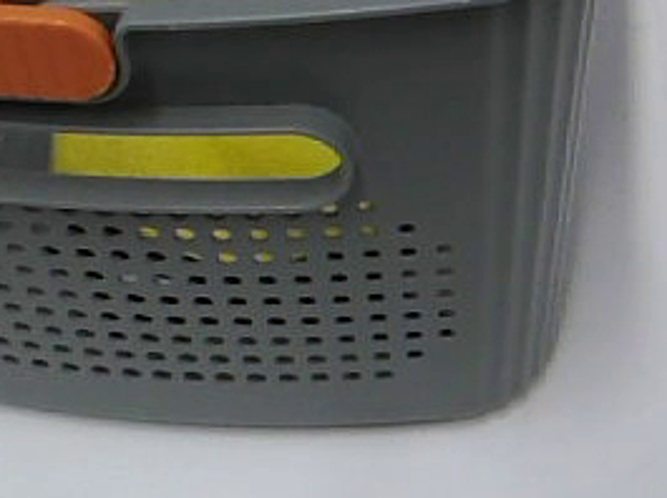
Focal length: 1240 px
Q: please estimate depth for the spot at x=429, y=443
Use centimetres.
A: Depth: 40 centimetres.
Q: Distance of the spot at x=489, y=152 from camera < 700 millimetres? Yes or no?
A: yes
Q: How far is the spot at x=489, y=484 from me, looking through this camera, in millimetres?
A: Roughly 389 millimetres.
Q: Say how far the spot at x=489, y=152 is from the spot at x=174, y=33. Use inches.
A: It's about 3 inches.
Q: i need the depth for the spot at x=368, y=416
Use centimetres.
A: About 40 centimetres from the camera.
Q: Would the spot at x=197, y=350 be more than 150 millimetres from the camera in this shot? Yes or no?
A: yes
